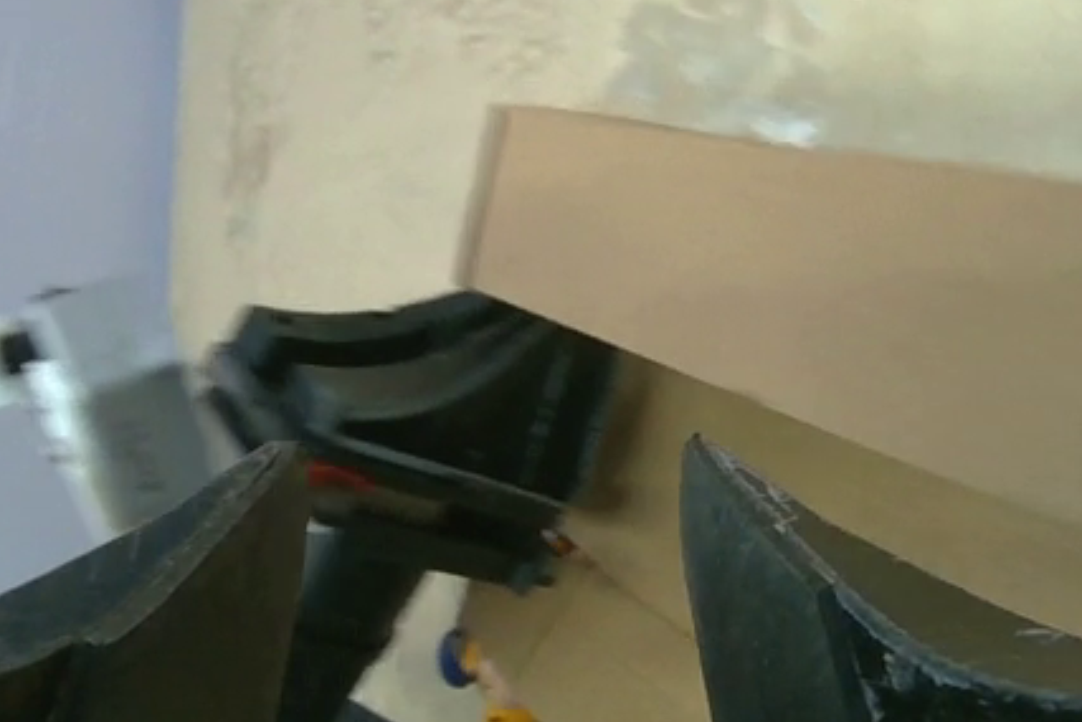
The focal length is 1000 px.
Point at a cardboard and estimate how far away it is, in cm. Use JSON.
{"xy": [1060, 348], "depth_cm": 14.4}
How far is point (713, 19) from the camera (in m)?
0.326
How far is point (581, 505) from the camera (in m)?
0.362
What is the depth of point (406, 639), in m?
0.461
